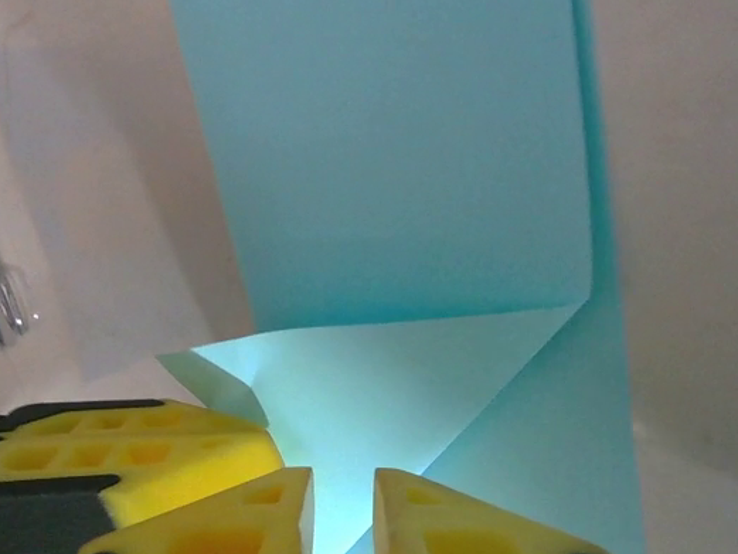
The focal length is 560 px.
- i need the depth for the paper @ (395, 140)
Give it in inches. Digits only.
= 4.3
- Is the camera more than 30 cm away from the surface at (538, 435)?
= no
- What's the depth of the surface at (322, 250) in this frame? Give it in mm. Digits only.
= 134
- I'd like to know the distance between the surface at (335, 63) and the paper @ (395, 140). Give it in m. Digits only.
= 0.021
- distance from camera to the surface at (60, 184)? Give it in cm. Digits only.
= 23.1
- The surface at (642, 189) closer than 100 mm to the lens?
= yes
